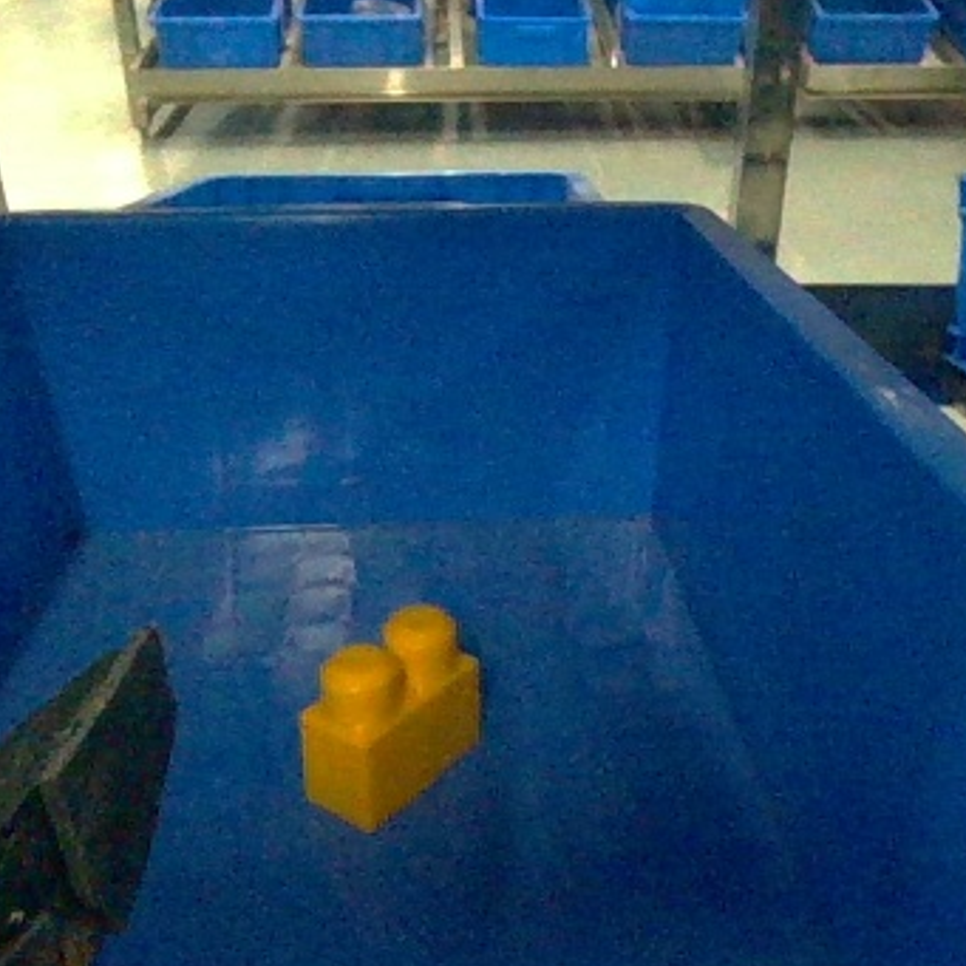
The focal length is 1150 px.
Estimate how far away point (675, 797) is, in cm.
41.1
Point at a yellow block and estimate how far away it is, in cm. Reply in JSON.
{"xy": [389, 715], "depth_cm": 38.8}
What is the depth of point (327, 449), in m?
0.59
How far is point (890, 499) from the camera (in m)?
0.30
